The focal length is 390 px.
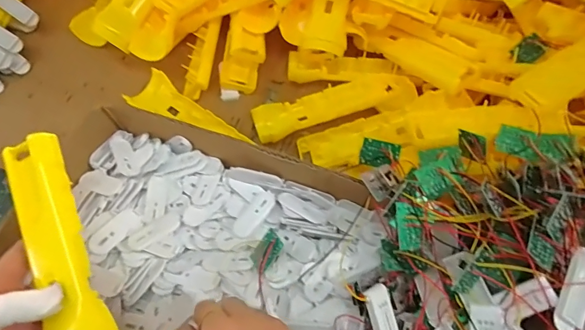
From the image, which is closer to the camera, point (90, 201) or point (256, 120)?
point (90, 201)

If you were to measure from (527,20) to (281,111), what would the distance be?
301 mm

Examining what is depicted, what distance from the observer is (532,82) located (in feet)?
1.223

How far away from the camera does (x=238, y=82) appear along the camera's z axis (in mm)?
471

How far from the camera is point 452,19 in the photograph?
1.464ft

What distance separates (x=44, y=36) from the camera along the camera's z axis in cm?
51.3

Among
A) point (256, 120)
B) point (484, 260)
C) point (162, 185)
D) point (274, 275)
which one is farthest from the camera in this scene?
point (256, 120)

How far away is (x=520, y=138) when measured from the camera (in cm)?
34.8

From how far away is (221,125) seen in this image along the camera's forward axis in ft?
1.442

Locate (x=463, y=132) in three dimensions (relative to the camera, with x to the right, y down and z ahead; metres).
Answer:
(0.151, -0.029, 0.344)

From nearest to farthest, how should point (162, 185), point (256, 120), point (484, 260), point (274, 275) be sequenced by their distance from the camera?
point (484, 260), point (274, 275), point (162, 185), point (256, 120)

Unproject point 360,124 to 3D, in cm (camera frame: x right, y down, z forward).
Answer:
(7.3, -4.4, 42.0)

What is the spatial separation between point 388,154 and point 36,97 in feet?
1.362

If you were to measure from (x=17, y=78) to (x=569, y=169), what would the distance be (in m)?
0.595

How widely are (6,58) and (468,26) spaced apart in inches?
21.29

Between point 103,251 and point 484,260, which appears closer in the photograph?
point 484,260

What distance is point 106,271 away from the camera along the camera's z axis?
34.3 centimetres

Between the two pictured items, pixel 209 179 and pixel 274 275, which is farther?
pixel 209 179

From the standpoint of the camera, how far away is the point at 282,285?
1.102ft

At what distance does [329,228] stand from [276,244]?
0.050 m

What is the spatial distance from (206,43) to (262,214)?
227 millimetres

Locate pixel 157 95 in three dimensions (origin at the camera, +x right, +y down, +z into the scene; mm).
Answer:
(-161, -83, 464)

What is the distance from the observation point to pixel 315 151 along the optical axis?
43.0 centimetres
